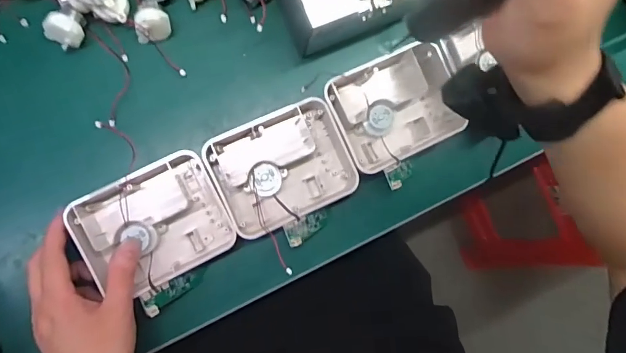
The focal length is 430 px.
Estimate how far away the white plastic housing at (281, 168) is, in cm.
41.2
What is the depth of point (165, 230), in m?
0.372
